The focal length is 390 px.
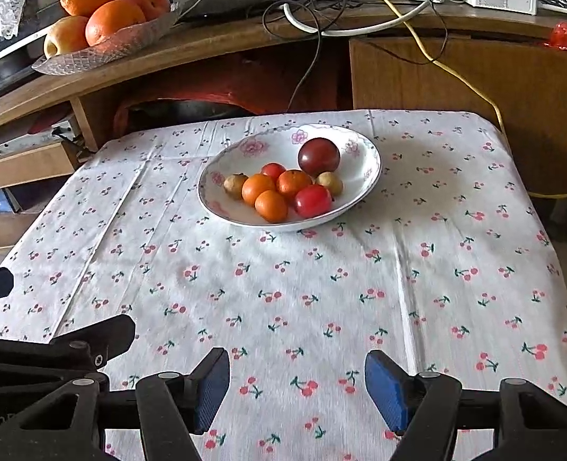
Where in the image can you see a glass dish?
[106, 48]

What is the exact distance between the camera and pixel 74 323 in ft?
1.021

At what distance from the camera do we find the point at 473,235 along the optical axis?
310 millimetres

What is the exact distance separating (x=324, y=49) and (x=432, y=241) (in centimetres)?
50.0

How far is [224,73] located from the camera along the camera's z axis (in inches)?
22.52

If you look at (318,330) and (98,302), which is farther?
(98,302)

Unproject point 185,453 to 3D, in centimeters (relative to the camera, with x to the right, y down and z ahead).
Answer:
(-1.8, 3.9, 5.9)

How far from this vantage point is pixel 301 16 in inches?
17.42

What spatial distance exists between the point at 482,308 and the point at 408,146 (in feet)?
0.779

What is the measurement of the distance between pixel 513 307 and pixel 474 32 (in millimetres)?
369

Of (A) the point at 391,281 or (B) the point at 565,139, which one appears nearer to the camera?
(A) the point at 391,281

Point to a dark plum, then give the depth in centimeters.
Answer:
(319, 157), 38.6 centimeters

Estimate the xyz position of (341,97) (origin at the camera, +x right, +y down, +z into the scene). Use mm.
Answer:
(95, -225, 634)

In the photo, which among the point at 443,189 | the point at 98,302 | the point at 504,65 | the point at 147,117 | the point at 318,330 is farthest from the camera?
the point at 147,117

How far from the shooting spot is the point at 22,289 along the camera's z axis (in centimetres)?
35.2

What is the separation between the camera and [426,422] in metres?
0.068

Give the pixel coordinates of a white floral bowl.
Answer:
(365, 157)

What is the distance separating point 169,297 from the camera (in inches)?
12.76

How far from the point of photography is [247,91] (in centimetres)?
55.0

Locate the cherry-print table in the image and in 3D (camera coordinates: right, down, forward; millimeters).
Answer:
(296, 292), at (10, 48, 306)

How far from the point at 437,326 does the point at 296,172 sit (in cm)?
19.4
